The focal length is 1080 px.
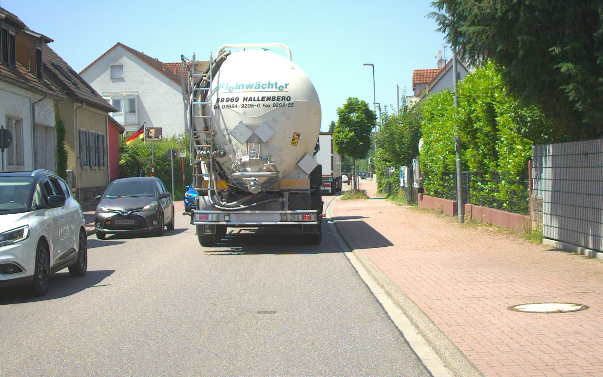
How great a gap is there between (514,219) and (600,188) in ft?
21.9

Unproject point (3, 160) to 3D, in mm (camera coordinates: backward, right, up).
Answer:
(-32684, -8988, 727)

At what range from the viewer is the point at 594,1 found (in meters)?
15.2

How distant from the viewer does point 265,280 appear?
15.1 m

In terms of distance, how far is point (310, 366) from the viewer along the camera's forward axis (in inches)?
329

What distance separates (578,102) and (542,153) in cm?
447

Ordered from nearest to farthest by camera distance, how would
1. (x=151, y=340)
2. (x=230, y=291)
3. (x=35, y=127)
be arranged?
(x=151, y=340)
(x=230, y=291)
(x=35, y=127)

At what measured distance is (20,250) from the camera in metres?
13.2

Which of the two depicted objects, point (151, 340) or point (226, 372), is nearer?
point (226, 372)

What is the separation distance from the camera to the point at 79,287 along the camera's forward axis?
14865mm

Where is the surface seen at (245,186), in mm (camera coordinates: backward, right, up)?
(-19709, -987, -31)

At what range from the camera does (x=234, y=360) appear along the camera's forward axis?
870cm

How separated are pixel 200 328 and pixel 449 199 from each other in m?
23.8

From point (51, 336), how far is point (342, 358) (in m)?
2.97

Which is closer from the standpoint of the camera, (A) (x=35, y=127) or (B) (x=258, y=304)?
(B) (x=258, y=304)

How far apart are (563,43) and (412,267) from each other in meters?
3.91

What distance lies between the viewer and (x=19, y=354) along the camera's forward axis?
9011 millimetres

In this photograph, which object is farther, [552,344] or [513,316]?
[513,316]

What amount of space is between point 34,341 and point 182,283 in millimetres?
5071

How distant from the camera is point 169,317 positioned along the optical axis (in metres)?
11.2

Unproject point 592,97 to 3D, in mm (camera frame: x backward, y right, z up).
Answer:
(-14964, 4073, 1203)

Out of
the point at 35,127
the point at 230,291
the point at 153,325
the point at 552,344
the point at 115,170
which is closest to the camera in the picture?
the point at 552,344

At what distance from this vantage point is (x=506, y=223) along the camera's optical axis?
77.1 ft
